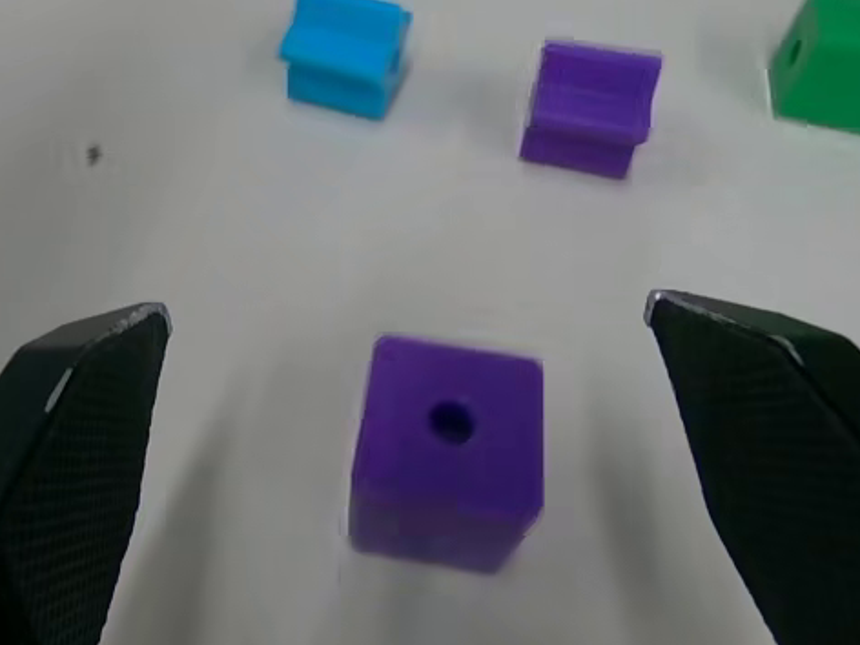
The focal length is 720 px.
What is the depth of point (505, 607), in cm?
11.7
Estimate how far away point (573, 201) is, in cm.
18.5
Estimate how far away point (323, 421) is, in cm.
13.9
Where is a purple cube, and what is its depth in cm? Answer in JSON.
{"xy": [449, 450], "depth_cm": 10.8}
